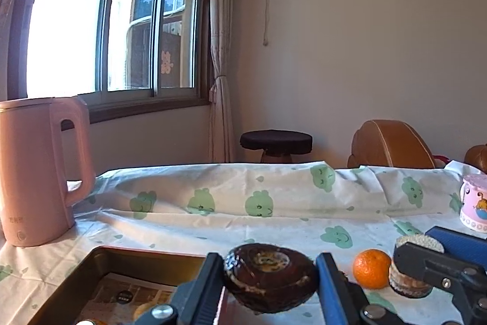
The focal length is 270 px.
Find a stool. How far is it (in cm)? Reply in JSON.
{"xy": [275, 145], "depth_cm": 207.3}
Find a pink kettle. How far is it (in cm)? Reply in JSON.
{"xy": [39, 172], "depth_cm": 28.5}
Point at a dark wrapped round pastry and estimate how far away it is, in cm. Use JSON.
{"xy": [270, 276], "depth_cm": 10.4}
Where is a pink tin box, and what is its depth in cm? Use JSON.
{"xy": [55, 314], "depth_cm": 15.9}
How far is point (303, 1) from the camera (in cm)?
210.8
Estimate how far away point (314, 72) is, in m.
2.328
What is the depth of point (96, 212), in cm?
38.3
